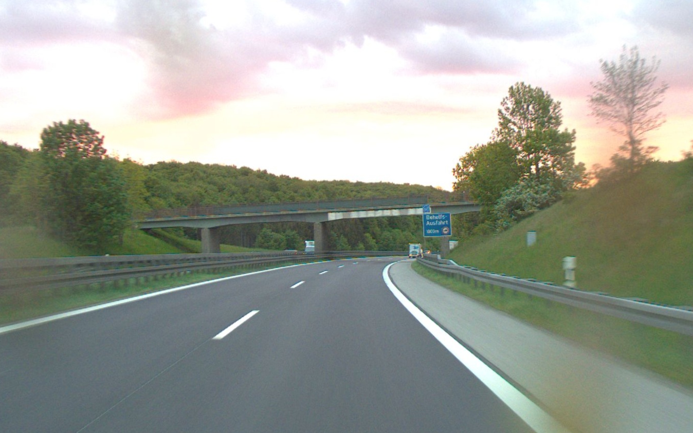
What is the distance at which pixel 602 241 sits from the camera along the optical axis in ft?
106

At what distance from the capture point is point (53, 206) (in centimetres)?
7376

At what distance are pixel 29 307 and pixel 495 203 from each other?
6345 centimetres

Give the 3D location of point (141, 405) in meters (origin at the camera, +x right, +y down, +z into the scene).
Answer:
(-1.96, 1.72, 7.88)

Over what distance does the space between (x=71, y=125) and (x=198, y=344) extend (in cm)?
6766

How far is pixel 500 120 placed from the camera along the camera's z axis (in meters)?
74.7

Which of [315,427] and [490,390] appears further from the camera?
[490,390]

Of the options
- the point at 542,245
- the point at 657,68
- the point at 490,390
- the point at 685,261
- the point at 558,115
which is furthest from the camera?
the point at 558,115

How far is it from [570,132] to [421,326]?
57180 mm

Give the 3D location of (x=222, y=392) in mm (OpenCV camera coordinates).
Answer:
(-1307, 1770, 8703)

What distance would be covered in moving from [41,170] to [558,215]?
42589 millimetres

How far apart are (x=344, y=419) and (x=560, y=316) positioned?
32.6 feet

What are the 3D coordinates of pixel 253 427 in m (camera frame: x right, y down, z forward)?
(-0.79, 1.71, 7.01)

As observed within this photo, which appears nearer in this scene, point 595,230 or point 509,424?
point 509,424

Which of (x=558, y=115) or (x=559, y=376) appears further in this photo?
(x=558, y=115)

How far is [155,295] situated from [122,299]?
2.62 metres

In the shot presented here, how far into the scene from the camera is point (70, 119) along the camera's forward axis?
7663cm

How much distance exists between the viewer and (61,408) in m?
7.67

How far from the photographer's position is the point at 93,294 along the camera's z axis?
74.9ft

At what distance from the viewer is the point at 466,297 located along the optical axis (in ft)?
83.9

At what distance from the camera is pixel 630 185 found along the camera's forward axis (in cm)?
4622

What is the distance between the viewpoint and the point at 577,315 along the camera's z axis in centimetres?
1588

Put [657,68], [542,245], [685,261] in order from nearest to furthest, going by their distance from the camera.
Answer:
[685,261], [542,245], [657,68]
